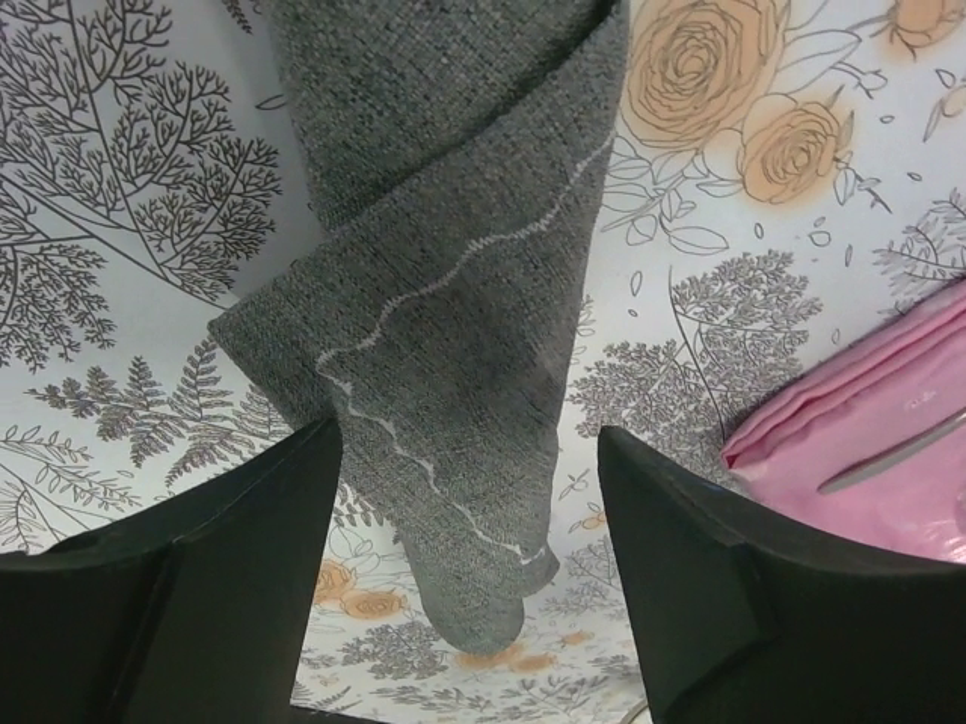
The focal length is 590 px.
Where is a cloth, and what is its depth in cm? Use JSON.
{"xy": [455, 121], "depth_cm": 9.9}
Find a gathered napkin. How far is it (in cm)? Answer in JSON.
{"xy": [891, 388], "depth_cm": 20.7}
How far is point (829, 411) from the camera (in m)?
0.21
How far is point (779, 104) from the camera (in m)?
0.14
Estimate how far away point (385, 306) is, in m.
0.12
